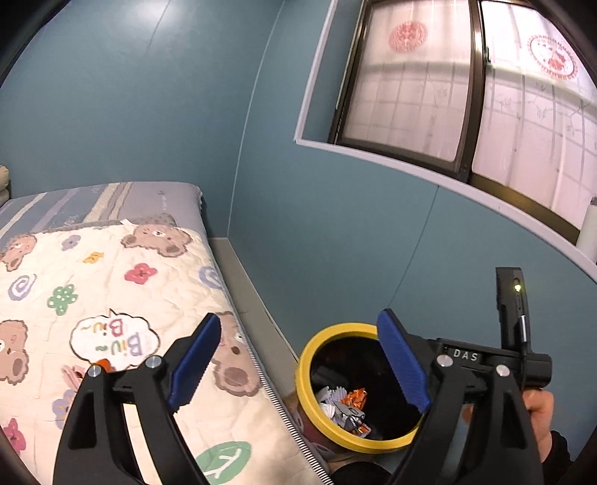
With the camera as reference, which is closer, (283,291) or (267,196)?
(283,291)

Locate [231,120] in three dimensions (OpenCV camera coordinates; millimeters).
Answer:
(-481, -961, 1405)

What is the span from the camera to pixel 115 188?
1066mm

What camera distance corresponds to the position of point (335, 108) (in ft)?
2.957

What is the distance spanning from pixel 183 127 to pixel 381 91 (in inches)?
50.35

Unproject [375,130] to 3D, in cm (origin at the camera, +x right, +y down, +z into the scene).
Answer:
(30.0, -47.8, 76.3)

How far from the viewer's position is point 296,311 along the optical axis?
954mm

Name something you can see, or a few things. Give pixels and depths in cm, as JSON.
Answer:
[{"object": "quilted bear blanket", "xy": [112, 284], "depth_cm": 39.4}, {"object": "orange foil wrapper", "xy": [354, 397], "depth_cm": 43.9}]

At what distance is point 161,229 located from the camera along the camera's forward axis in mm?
638

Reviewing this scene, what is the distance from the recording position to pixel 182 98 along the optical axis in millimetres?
1147

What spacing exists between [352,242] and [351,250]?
2.5 cm

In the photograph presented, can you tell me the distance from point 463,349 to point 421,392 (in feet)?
0.395

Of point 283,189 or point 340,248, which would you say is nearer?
point 340,248

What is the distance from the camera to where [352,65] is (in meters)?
0.774

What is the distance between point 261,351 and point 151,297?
2.236 feet

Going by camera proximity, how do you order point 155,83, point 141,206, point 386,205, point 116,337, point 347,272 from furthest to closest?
point 155,83, point 141,206, point 347,272, point 386,205, point 116,337

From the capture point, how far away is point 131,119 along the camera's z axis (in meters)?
1.031

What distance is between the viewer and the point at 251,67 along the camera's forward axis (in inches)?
48.57
